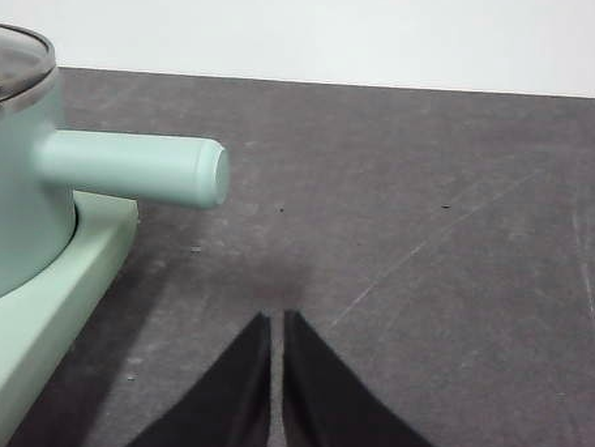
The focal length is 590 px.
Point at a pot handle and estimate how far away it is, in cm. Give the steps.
Location: (178, 170)
Opposite edges: (37, 154), (228, 176)
Apparent size = √((228 - 37)² + (176 - 154)²) = 192 px
Physical size ≈ 8.4 cm
Distance = focal length × physical size / apparent size = 590 × 8.4 / 192 = 25.8 cm
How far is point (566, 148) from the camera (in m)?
0.563
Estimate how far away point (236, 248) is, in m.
0.402
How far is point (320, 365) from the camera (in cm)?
9.6
